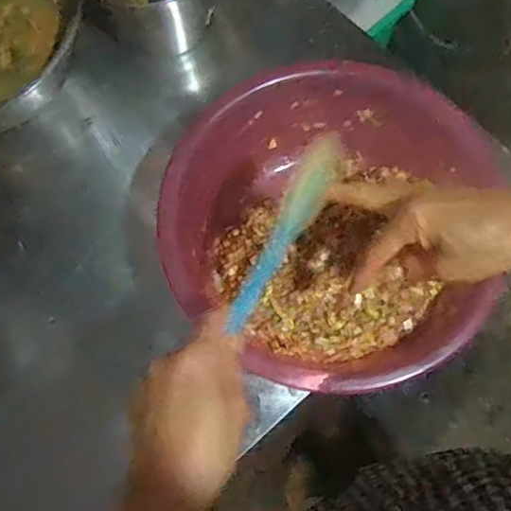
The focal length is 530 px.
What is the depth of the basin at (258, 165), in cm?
53.8
